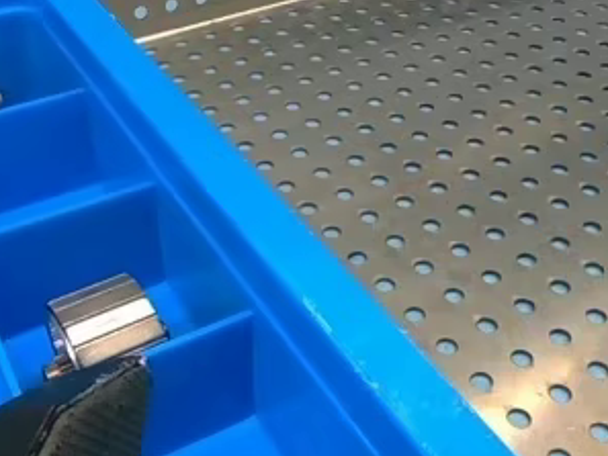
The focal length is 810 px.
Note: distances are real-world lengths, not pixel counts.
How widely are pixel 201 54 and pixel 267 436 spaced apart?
235 millimetres

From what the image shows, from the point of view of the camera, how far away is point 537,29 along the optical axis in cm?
40.5

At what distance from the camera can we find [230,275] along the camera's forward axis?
0.190 metres

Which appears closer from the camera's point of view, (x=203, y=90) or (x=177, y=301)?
(x=177, y=301)

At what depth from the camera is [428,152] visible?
0.324 m

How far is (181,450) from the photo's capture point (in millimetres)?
199

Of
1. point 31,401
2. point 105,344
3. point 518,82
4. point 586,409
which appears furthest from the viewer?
point 518,82

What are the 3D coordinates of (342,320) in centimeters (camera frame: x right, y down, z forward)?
(0.8, 1.8, 15.8)

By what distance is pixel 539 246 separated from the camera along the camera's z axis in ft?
0.918

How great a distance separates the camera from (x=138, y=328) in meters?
0.192

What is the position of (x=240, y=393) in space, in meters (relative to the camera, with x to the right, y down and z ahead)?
(-0.015, 0.041, 0.198)

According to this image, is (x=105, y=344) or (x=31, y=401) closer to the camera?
(x=31, y=401)

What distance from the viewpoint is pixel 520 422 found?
0.736 ft

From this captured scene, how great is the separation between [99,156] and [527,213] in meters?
0.151

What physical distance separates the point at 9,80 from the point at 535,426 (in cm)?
21.4

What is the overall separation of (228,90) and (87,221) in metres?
0.161

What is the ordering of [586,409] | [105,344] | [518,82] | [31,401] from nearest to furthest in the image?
1. [31,401]
2. [105,344]
3. [586,409]
4. [518,82]

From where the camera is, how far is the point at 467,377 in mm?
236

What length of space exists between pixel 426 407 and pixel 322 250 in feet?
0.151

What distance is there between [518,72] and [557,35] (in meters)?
0.044

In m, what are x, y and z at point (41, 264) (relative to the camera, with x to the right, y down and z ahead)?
(-0.069, 0.010, 0.217)

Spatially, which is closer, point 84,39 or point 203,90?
point 84,39

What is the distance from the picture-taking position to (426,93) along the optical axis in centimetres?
35.8
